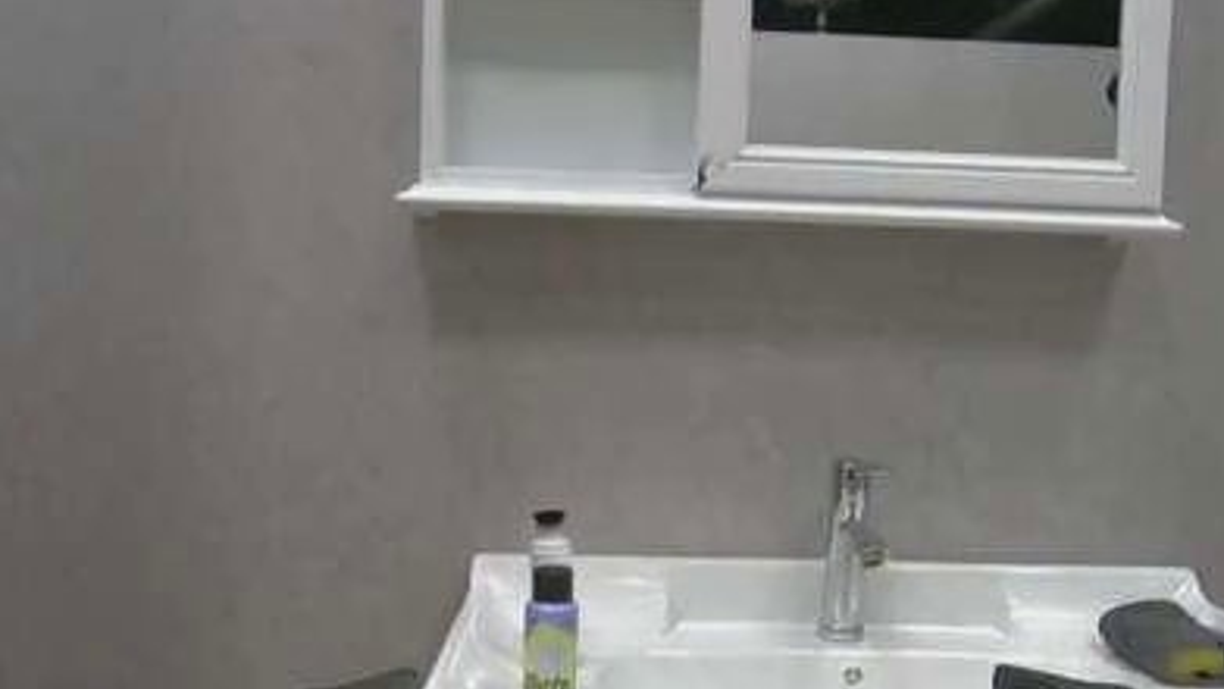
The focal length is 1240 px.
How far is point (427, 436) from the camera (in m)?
1.345
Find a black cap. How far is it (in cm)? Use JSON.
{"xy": [552, 577], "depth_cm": 101.1}
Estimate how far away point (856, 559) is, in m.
1.292
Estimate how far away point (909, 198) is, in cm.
124.9
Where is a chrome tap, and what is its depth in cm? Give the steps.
Location: (859, 549)
Opposite edges: (846, 639), (864, 464)
Apparent size = √((864 - 846)² + (639 - 464)²) = 176 px
True size ≈ 18.8 cm
Distance = focal length × true size / apparent size = 1240 × 18.8 / 176 = 132.5 cm
